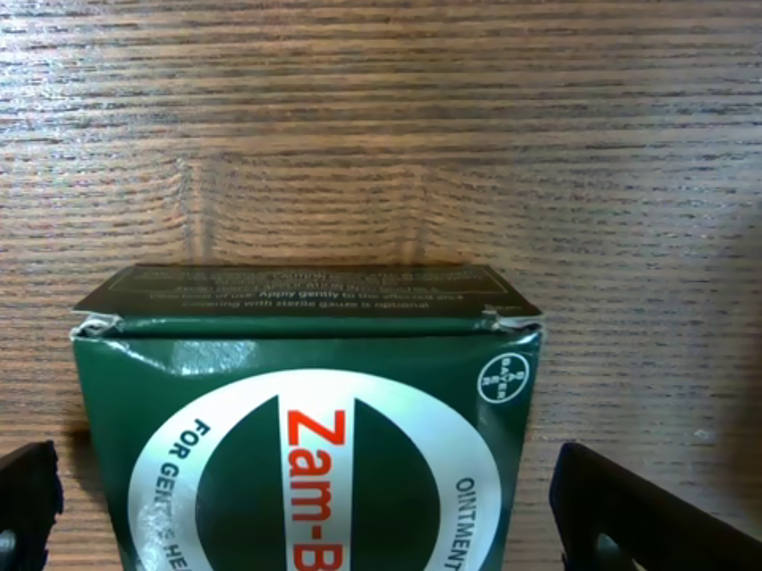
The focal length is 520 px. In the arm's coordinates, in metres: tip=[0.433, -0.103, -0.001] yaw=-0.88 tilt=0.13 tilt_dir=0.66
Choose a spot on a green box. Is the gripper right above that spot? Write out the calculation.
Green box: pixel (308, 429)
Going straight down, the gripper lands at: (306, 469)
Gap right in the picture: about 0.000 m
Gap up in the picture: about 0.021 m
Picture right, in the arm's axes = (cos(yaw), sin(yaw)) = (cos(-0.88), sin(-0.88)) = (0.637, -0.771)
Picture up, in the arm's axes = (-sin(yaw), cos(yaw)) = (0.771, 0.637)
Move = gap right * picture right + gap up * picture up = 0.000 * (0.637, -0.771) + 0.021 * (0.771, 0.637) = (0.016, 0.013) m
New position = tip + move = (0.433, -0.103) + (0.016, 0.013) = (0.449, -0.090) m
Length of the move = sqrt(0.016^2 + 0.013^2) = 0.021 m
Lined up (within 0.02 m)? 0.021 >= 0.02, so no
